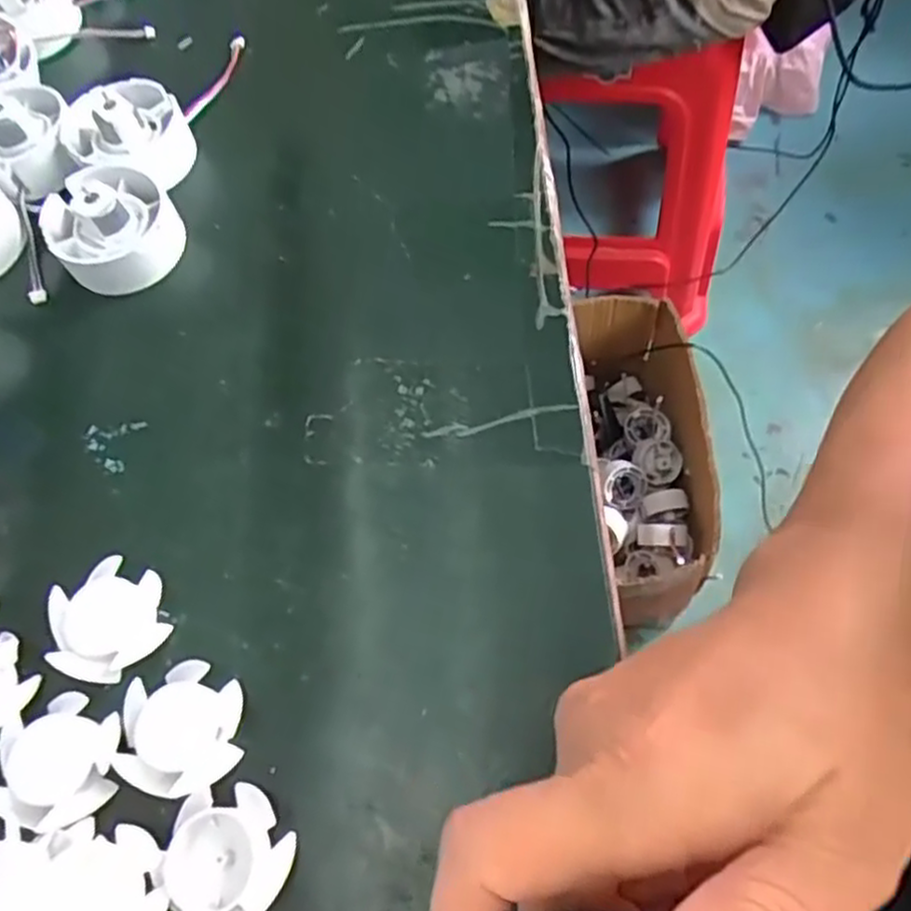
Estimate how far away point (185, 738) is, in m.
0.239
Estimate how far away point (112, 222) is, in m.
0.310
